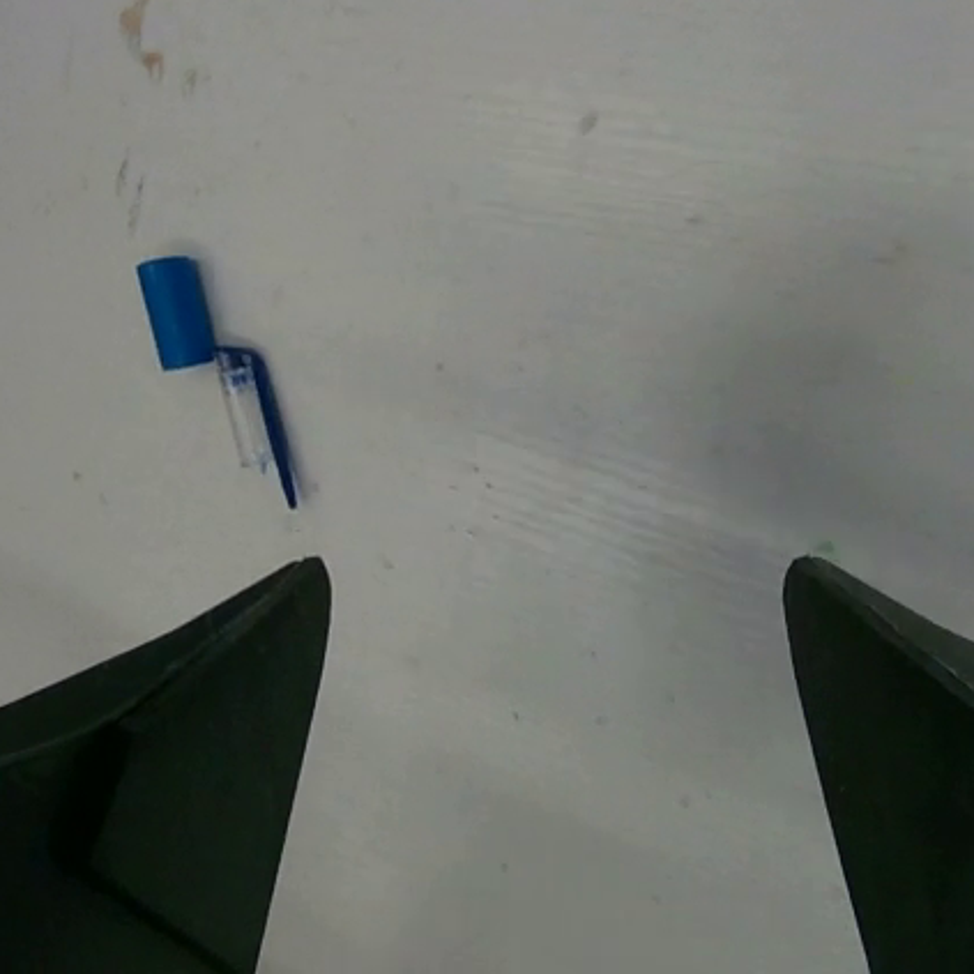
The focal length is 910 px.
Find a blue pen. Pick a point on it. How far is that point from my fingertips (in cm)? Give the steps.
Where the fingertips would meet: pixel (555, 545), depth ≈ 14.9 cm
Blue pen: pixel (173, 295), depth ≈ 25.1 cm
Ahead = object depth − fingertip depth = 25.1 − 14.9 = 10.2 cm
Right of the fingertips ≈ -10.7 cm
Down from the fingertips ≈ -5.7 cm
Distance = √(ahead² + right² + down²) = √(10.2² + (-10.7)² + (-5.7)²) = 15.8 cm
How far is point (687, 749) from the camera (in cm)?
22.8
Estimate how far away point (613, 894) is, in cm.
24.3
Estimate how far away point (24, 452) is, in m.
0.300
